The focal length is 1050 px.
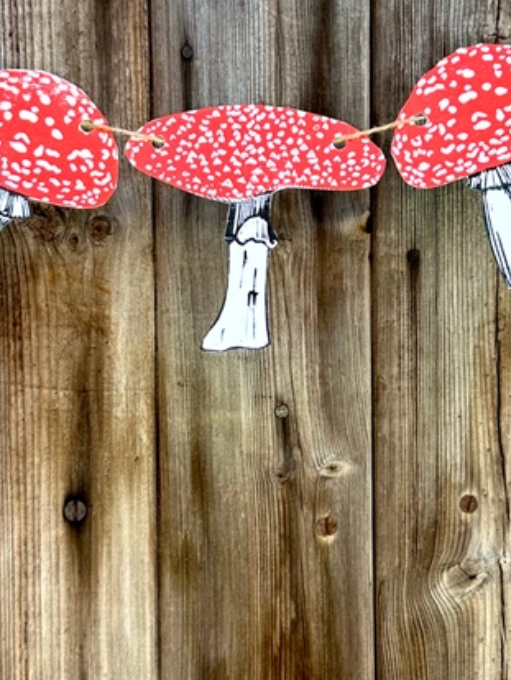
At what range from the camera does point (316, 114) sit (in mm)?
944

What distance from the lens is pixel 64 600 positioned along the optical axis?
957mm

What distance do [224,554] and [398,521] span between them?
164mm

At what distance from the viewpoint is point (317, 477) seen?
963 millimetres

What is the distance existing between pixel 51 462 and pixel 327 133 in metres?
0.38

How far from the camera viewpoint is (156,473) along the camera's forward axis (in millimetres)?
955

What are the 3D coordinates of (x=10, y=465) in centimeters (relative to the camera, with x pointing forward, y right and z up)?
(95, -22, -11)

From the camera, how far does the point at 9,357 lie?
3.10ft

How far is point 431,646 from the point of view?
976 millimetres

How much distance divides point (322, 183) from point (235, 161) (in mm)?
75

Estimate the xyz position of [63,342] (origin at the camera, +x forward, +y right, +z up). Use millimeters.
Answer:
(947, -173, -2)

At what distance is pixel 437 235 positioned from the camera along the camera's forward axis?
961 mm

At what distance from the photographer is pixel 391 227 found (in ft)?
3.14

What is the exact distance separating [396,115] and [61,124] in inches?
11.9

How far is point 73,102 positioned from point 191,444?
0.32m

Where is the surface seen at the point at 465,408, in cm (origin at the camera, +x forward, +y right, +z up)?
(97, 19, -6)

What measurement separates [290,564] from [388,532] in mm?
96

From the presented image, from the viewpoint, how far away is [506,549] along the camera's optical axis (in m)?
0.98
